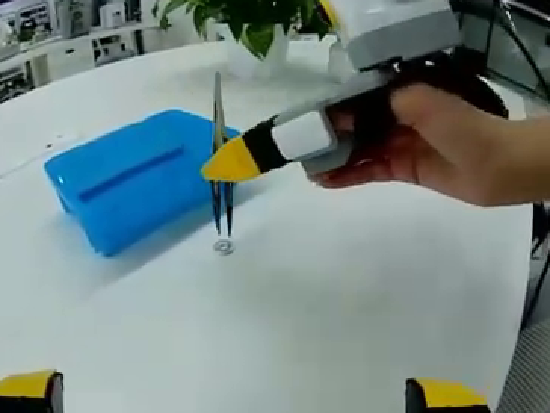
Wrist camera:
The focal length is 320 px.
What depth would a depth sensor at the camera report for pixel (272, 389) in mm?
163 millimetres

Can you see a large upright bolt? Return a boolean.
false

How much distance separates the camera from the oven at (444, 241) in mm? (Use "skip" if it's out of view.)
skip

